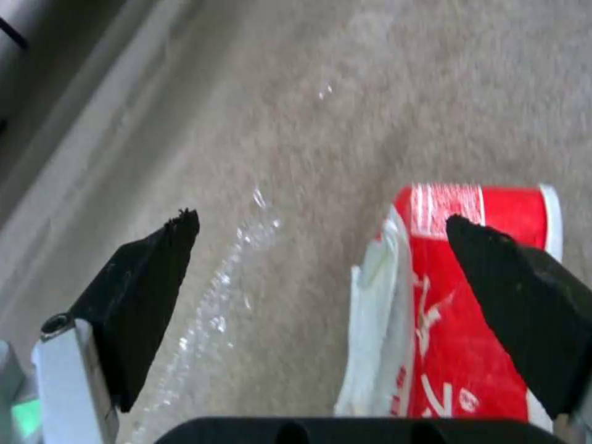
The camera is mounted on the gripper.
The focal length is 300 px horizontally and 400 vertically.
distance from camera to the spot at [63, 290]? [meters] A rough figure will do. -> 0.36m
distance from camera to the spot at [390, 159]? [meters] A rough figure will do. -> 0.21m
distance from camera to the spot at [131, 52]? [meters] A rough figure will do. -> 0.53m
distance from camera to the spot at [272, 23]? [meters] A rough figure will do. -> 0.35m
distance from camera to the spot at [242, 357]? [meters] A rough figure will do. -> 0.22m
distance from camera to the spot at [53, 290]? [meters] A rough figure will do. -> 0.37m
